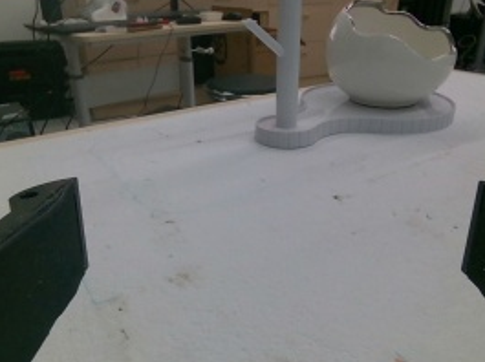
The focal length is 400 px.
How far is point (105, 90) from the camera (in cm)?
193.9
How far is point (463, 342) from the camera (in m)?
0.157
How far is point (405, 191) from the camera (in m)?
0.277
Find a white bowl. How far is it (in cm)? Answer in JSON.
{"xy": [388, 53], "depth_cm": 37.5}
